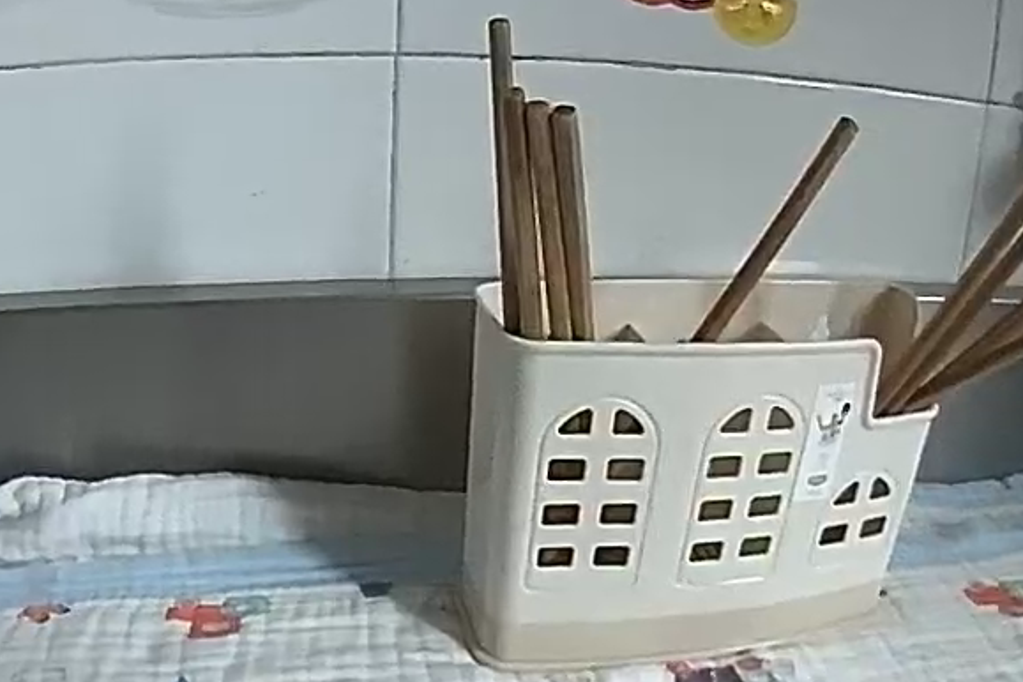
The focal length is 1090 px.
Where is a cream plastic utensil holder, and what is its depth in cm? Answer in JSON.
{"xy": [665, 497], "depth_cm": 40.2}
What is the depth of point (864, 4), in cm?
49.1
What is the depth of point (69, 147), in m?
0.464
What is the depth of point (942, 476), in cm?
59.2
